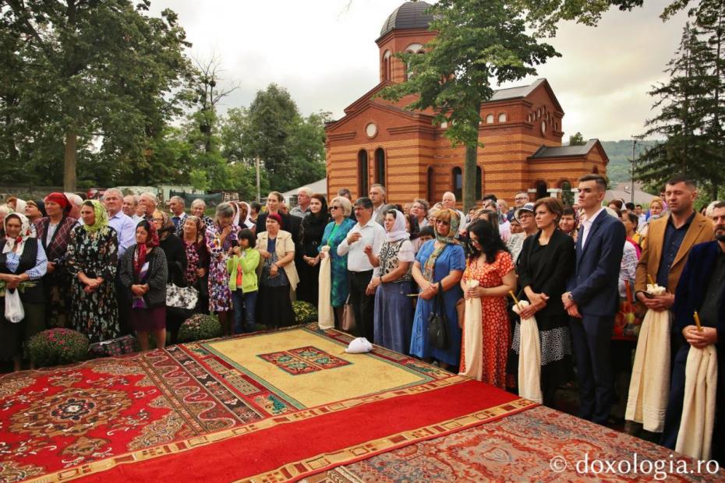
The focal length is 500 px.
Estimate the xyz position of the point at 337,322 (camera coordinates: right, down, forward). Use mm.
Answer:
(-386, 1240, 7559)

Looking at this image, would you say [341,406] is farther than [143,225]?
No

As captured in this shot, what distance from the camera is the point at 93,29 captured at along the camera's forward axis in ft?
73.4

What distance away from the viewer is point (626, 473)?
328 centimetres

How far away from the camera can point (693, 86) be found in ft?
76.5

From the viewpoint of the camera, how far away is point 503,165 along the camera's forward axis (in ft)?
82.4

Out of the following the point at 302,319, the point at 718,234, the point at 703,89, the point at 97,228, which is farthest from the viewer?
the point at 703,89

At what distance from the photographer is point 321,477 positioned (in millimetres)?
3232

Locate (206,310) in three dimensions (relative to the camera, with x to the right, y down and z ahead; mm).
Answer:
(-2396, 1058, 7609)

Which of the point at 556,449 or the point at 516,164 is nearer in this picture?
the point at 556,449

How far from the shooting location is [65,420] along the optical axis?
13.9 feet

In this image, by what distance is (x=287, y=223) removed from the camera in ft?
26.5

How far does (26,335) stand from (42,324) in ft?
0.65

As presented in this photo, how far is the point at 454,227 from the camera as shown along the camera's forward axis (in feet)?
17.7

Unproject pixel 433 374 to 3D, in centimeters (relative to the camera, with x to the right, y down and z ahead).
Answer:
(76, 141, 528)

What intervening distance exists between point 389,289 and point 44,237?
441cm

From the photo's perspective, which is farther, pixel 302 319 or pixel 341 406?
pixel 302 319

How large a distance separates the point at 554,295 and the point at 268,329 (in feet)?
14.3

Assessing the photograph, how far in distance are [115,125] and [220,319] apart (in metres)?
19.0

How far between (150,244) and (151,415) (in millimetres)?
2561

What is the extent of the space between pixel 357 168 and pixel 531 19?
54.0 ft

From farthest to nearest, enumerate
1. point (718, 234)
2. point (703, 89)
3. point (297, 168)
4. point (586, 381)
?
point (297, 168) → point (703, 89) → point (586, 381) → point (718, 234)

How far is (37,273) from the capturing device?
5.71 m
